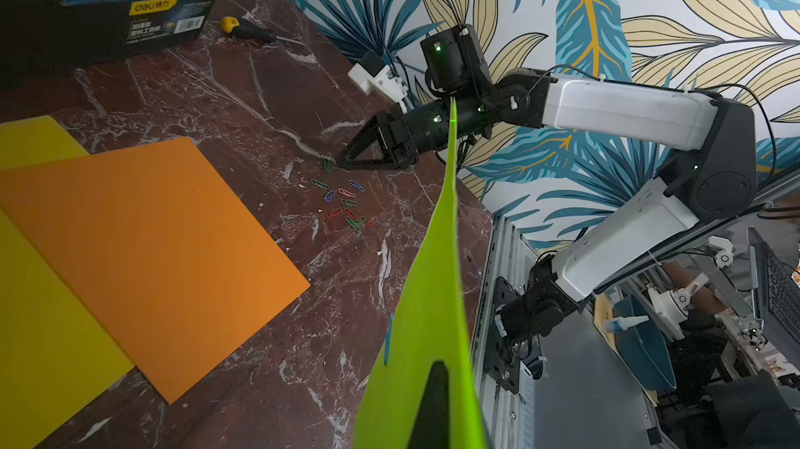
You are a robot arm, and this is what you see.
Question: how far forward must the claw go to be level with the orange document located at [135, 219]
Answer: ~18.8 centimetres

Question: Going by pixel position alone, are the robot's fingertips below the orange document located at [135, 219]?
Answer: Yes

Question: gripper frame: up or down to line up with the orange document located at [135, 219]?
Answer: Down

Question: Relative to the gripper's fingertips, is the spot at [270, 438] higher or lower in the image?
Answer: Lower

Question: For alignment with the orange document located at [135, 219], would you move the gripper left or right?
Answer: Left

